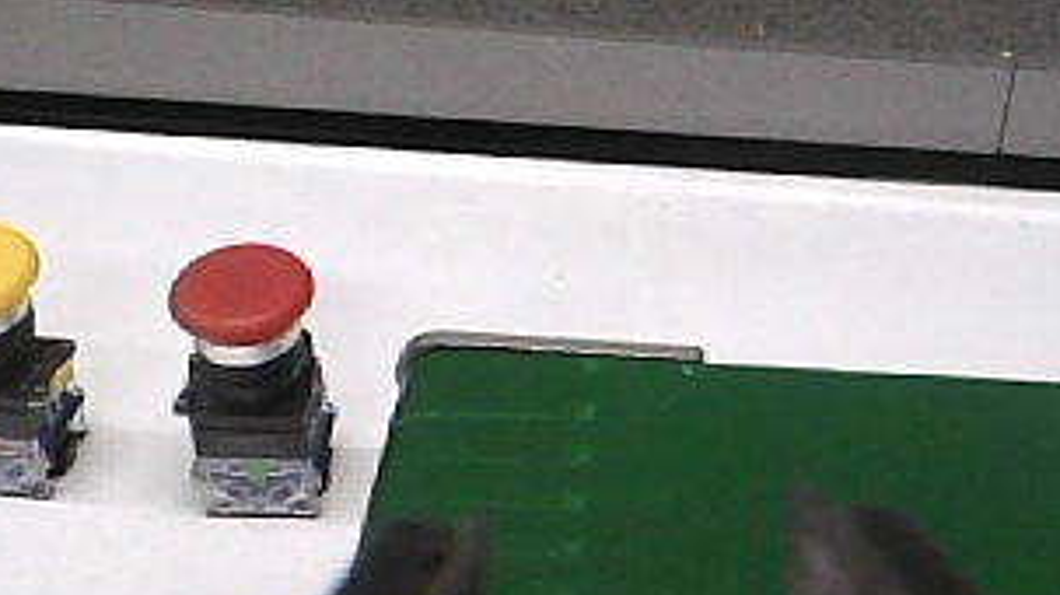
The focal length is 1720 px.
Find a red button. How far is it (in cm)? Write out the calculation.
Location: (243, 295)
Opposite edges: (173, 295), (313, 295)
Size in pixels = 313 - 173 = 140 px
Physical size ~ 3.7 cm
Distance from the camera = focal length * physical size / size in pixels = 1720 * 3.7 / 140 = 45.5 cm
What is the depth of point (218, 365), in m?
0.468
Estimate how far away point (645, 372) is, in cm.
45.1
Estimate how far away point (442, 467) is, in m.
0.424
